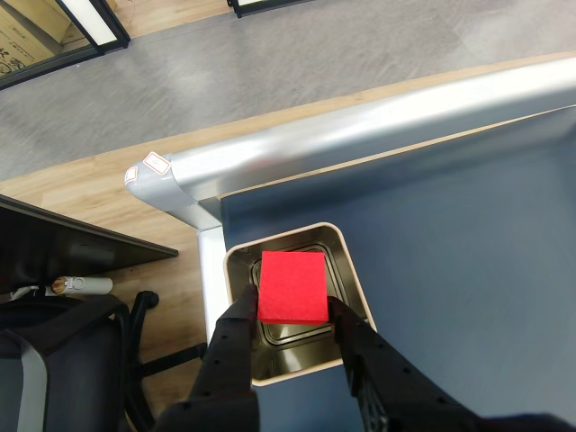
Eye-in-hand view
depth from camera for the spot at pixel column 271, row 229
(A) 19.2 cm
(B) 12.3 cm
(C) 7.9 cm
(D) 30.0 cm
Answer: (A)
